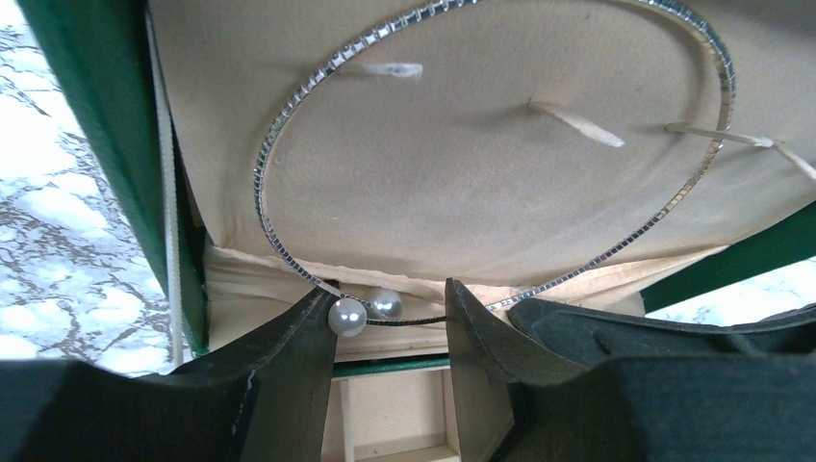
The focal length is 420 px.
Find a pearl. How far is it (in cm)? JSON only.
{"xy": [346, 312], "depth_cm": 13.8}
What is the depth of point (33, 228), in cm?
18.7
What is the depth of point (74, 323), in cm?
18.6
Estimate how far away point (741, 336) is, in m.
0.155
